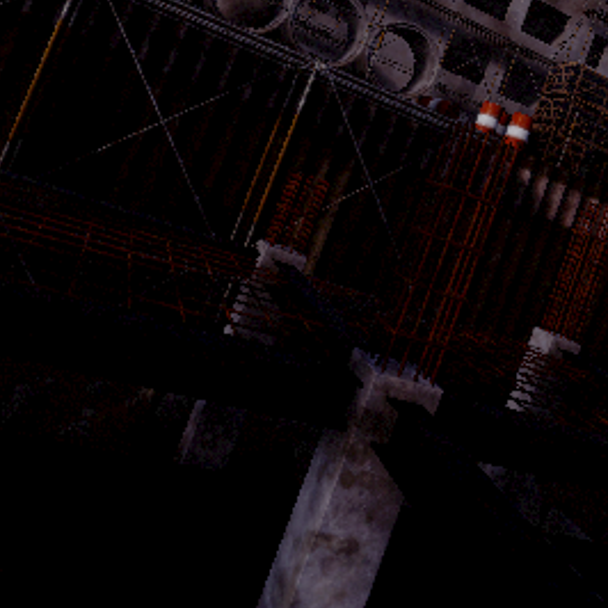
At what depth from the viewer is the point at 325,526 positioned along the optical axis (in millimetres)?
6068

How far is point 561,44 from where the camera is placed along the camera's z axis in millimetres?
39137

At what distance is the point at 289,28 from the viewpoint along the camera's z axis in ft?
47.5

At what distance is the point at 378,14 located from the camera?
3734cm

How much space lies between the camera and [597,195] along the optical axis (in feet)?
53.9
